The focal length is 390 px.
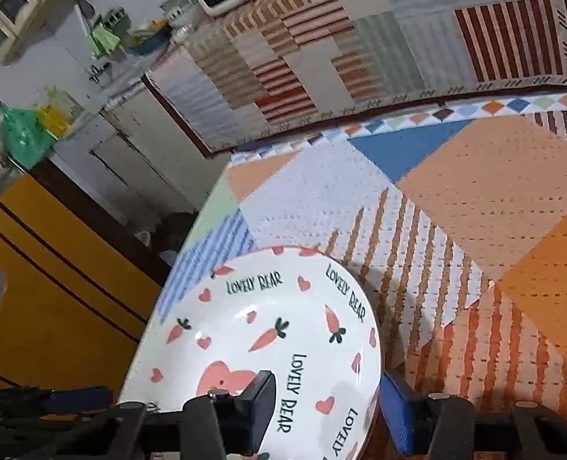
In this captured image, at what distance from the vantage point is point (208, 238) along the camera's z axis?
0.403 m

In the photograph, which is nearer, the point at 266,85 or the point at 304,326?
the point at 304,326

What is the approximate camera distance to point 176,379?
11.16 inches

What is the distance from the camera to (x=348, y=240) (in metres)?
0.291

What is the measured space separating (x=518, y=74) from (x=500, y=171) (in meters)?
0.869

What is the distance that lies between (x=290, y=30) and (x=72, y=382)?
1011 mm

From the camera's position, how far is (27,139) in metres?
1.857

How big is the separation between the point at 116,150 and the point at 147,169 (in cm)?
18.7

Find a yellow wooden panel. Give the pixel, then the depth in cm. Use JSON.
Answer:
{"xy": [34, 282], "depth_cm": 45.7}

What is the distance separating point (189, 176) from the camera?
5.883 feet

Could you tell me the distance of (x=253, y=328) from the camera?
0.919 ft

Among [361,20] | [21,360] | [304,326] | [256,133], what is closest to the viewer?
[304,326]

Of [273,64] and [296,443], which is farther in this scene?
[273,64]

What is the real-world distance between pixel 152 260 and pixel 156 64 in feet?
3.585

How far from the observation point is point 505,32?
31.70 inches

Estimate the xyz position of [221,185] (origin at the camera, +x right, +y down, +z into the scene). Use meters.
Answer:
(-0.071, -0.052, 0.459)

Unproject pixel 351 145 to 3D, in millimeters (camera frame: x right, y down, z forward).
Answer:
(62, -79, 364)

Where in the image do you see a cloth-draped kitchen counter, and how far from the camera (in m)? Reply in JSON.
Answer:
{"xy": [382, 36], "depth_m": 0.963}

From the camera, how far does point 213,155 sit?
1.621 m
